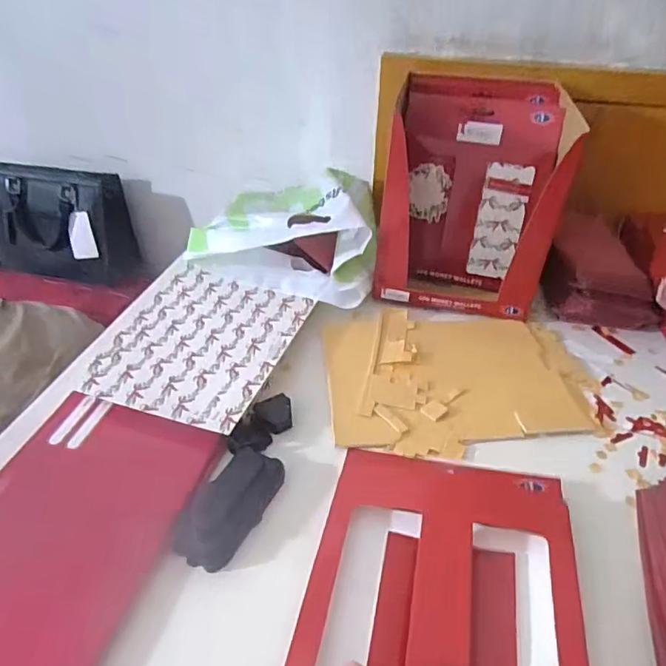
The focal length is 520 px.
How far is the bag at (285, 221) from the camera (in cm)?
74.2
